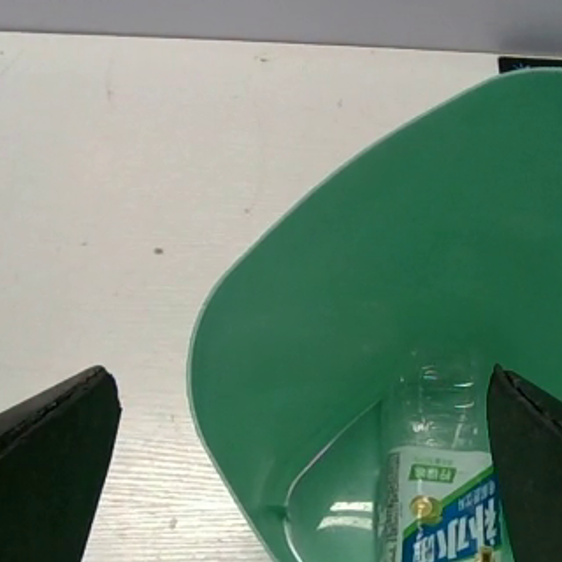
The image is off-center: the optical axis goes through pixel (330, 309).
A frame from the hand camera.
<question>Position of the bottle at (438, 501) w.r.t. the fingertips, camera axes x right, y forward, z up, in m.</question>
<answer>[0.064, 0.219, -0.087]</answer>
